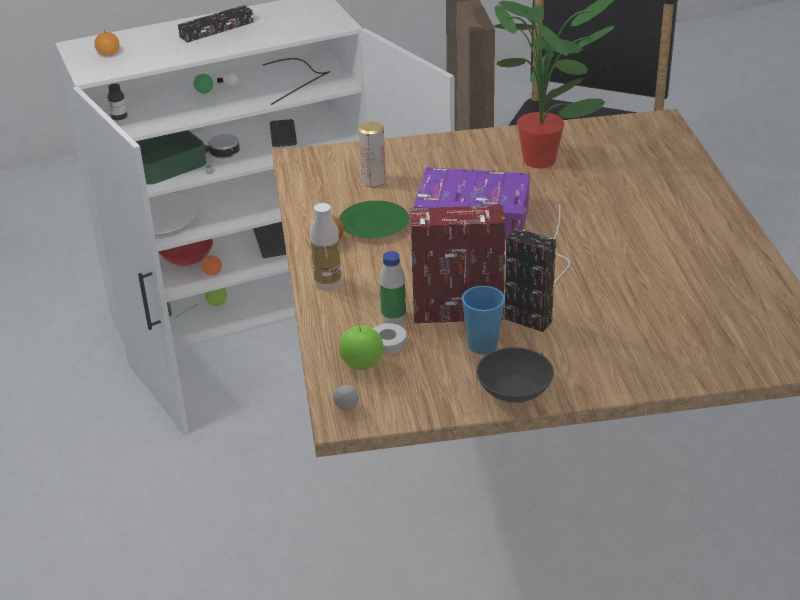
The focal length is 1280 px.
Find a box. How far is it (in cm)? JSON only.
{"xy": [454, 258], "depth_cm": 224.8}
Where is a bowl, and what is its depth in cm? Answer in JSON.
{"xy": [515, 374], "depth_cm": 219.6}
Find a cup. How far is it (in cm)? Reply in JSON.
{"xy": [483, 318], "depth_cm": 219.3}
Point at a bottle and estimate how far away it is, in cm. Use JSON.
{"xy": [325, 249], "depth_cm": 236.8}
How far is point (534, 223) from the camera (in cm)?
259.0
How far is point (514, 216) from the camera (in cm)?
251.1
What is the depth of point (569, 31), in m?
3.780
